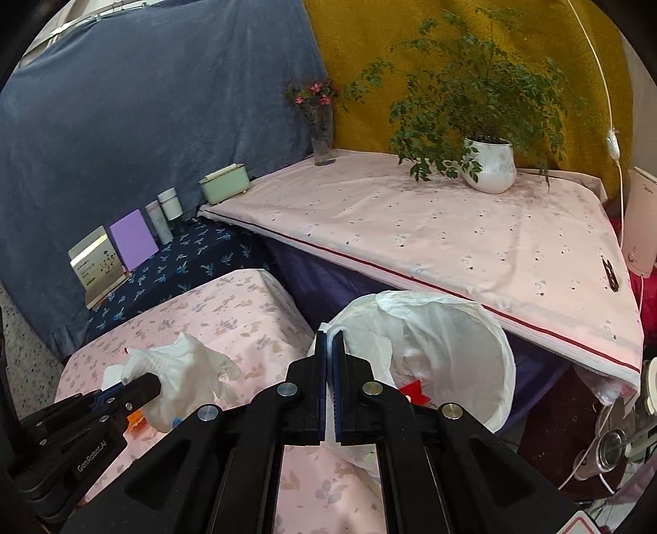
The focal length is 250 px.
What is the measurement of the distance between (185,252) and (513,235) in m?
0.94

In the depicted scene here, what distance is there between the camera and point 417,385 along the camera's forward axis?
441mm

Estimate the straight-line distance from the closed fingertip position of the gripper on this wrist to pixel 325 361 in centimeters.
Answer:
2.8

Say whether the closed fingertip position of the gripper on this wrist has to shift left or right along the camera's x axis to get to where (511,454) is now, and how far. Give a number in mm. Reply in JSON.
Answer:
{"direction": "right", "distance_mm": 47}

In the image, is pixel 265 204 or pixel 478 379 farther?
pixel 265 204

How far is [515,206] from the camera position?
47.0 centimetres

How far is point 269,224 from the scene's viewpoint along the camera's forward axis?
0.62 meters

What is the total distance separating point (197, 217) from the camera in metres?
1.02

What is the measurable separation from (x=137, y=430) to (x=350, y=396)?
38.8 cm

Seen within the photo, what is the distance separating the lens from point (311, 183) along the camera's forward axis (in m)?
0.85

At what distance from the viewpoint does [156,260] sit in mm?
799

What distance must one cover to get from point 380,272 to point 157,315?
477 mm

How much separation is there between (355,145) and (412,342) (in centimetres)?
104.0

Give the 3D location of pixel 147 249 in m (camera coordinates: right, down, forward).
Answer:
(-0.745, -0.107, 0.838)

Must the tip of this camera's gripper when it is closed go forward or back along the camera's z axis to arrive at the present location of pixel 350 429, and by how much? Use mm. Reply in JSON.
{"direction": "back", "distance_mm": 63}

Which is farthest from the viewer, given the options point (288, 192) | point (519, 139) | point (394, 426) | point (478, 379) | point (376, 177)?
point (288, 192)

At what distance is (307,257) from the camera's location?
826 mm

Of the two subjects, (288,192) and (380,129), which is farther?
(380,129)

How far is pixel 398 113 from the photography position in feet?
1.64

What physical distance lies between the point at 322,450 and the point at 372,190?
62.7cm

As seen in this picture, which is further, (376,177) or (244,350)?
(376,177)

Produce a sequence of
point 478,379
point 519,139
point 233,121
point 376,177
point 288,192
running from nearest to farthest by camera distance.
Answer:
point 478,379 → point 519,139 → point 376,177 → point 288,192 → point 233,121

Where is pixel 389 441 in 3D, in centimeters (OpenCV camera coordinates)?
(1.6, 4.4, 5.6)

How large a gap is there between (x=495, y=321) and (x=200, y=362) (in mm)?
329

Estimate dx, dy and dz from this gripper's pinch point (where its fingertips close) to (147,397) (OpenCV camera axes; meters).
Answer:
(-0.130, 0.049, 0.001)

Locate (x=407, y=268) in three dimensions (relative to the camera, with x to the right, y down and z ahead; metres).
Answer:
(0.118, -0.011, 0.374)

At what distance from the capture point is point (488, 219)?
1.472 ft
